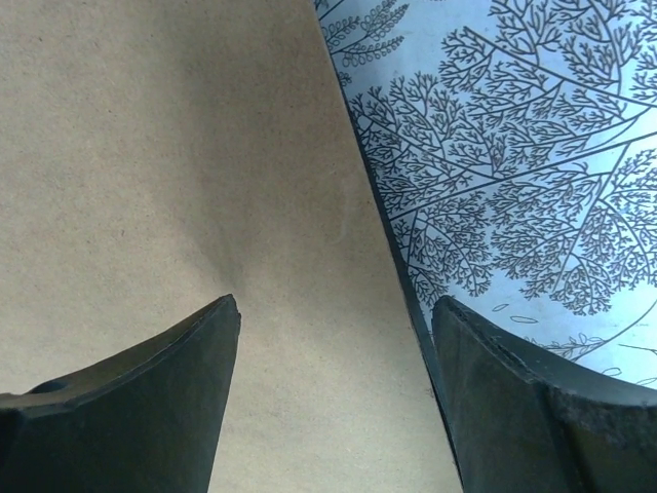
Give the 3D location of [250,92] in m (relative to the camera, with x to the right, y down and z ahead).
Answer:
(-0.023, -0.047, 0.135)

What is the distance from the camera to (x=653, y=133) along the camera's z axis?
117mm

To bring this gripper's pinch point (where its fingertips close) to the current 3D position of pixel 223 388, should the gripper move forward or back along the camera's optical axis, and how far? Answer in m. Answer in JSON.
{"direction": "back", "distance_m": 0.019}

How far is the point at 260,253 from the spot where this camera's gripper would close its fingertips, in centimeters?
3.5

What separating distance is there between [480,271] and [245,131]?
9.1 cm

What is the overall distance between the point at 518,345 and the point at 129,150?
13.6 cm

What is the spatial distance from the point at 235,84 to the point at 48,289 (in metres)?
0.13

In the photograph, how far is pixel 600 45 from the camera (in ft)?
0.36

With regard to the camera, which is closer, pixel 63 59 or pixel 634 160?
pixel 634 160

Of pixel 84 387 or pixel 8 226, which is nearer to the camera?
pixel 84 387

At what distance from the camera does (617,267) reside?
0.14 m

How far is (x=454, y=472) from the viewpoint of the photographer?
0.652 feet

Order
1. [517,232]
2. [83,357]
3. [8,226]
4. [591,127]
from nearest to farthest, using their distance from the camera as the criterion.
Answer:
[591,127] → [517,232] → [8,226] → [83,357]

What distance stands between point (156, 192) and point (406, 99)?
93 millimetres

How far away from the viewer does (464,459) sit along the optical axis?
111 millimetres

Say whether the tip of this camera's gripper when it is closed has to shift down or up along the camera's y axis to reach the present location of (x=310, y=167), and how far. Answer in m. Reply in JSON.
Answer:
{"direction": "up", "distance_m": 0.045}

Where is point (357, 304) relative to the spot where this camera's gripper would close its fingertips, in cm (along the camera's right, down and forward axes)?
(0.9, 0.2, 1.7)

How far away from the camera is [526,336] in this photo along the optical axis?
0.524 feet

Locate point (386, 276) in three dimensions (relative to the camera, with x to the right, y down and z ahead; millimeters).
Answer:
(21, 11, 158)

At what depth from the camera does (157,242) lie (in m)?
0.17

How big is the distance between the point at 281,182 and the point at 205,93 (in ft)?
0.12

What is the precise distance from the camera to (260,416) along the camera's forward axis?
20.7 cm

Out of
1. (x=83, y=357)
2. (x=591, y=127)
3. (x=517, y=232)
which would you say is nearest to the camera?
(x=591, y=127)

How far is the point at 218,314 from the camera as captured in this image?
0.411ft

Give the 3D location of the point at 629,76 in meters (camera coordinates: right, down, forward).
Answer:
(0.077, -0.044, 0.112)

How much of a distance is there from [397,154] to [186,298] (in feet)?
0.34
